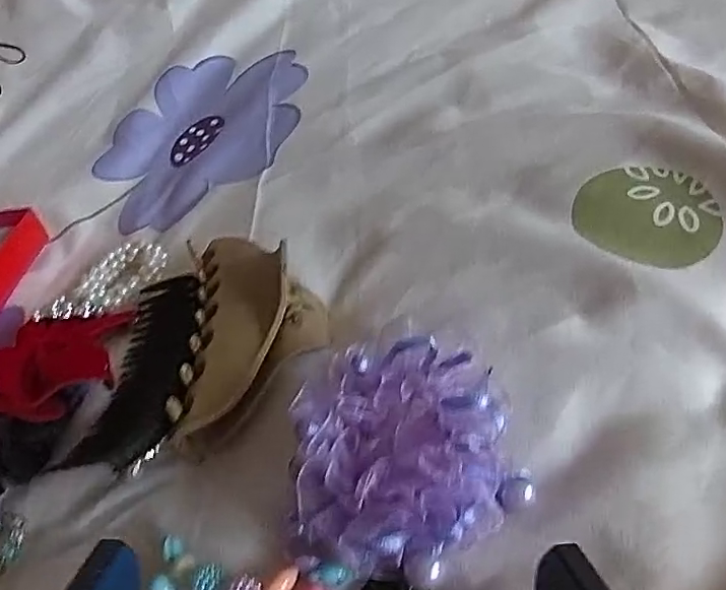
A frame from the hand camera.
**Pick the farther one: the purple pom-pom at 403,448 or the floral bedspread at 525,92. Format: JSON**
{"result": "floral bedspread"}

